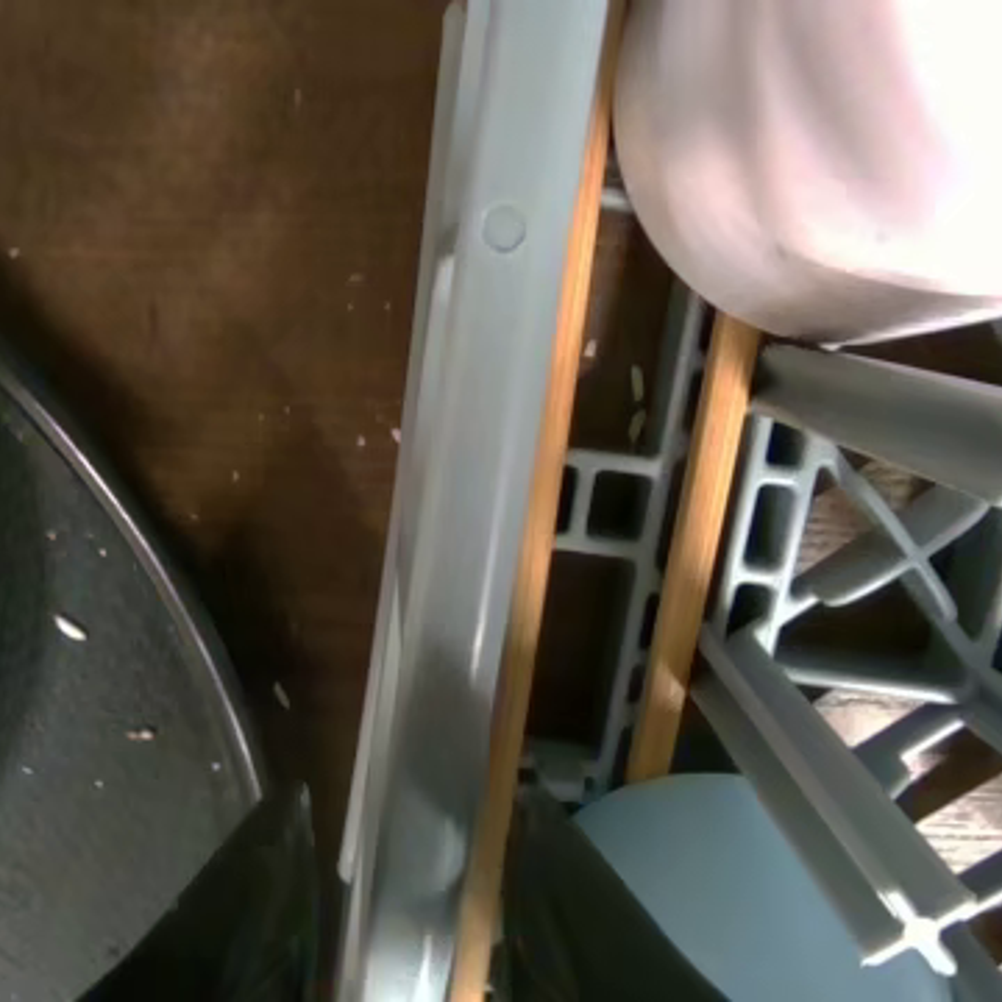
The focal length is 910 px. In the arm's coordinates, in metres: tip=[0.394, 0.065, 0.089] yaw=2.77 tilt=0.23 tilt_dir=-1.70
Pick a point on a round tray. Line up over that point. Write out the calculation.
Round tray: at (76, 791)
Going straight down, the gripper lands at: (391, 830)
Error right in the image: about -0.076 m
Error up in the image: about -0.052 m (measured parallel to the ground, though from here the point appears above the landing spot)
Image right, in the arm's axes = (cos(yaw), sin(yaw)) = (cos(2.77), sin(2.77)) = (-0.932, 0.363)
Image up, in the arm's axes = (-sin(yaw), cos(yaw)) = (-0.363, -0.932)
Move = error right * image right + error up * image up = -0.076 * (-0.932, 0.363) + (-0.052) * (-0.363, -0.932) = (0.090, 0.021) m
New position = tip + move = (0.394, 0.065) + (0.090, 0.021) = (0.484, 0.086) m
Distance to move = sqrt(0.090^2 + 0.021^2) = 0.092 m
Lined up before moving (within 0.02 m)? 0.092 >= 0.02, so no
